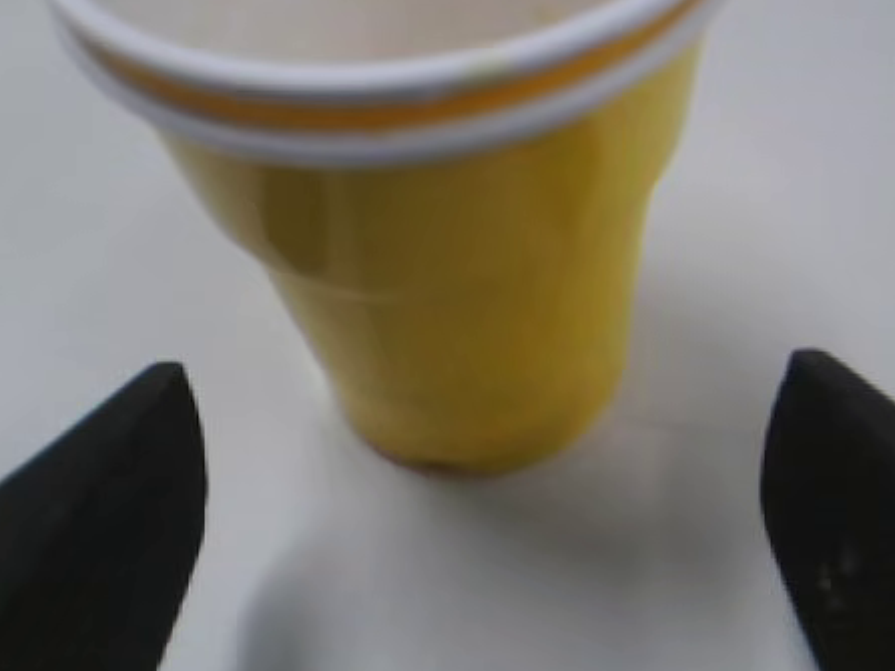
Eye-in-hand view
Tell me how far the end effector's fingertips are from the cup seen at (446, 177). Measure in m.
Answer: 0.048 meters
